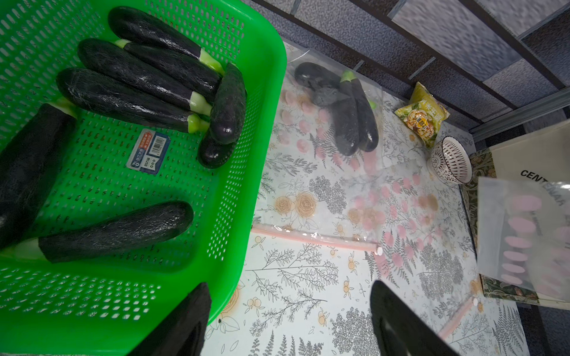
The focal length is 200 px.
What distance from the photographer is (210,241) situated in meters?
0.249

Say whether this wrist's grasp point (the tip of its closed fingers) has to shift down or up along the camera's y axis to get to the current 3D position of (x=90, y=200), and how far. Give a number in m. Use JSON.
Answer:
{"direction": "up", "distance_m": 0.026}

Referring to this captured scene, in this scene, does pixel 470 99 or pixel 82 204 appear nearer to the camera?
pixel 82 204

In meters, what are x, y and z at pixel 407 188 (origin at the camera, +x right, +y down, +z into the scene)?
(0.278, 0.026, 0.466)

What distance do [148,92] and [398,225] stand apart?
18.96 inches

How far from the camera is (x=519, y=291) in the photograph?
440 millimetres

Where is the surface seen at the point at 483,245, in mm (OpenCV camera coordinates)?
(485, 160, 496)

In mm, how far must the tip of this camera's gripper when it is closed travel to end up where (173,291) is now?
173

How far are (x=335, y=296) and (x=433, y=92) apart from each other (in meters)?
0.603

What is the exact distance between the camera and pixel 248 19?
27.7 cm

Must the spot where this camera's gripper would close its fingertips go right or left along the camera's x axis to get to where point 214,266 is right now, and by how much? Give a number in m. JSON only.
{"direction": "left", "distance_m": 0.076}

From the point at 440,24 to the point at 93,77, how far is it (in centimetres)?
60.8

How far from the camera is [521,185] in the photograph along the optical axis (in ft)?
1.476

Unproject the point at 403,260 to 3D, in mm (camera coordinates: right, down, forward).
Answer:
(229, 157, 399)

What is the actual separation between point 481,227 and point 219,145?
0.646 meters

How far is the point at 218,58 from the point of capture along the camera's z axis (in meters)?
0.318

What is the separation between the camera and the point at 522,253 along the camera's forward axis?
0.438m

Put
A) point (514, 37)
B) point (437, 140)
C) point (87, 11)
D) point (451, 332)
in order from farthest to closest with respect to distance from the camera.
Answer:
point (437, 140), point (514, 37), point (451, 332), point (87, 11)

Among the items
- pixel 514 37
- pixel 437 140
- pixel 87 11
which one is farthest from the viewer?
pixel 437 140

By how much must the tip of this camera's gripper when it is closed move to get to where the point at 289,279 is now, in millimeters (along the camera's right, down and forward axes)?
(2, 91, 200)

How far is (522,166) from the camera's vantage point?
0.452 metres

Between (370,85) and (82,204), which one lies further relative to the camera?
(370,85)

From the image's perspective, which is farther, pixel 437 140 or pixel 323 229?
pixel 437 140

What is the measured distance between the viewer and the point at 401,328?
0.069 m

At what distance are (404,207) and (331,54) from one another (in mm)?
382

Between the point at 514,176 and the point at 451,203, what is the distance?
0.131 metres

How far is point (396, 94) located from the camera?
57.1 cm
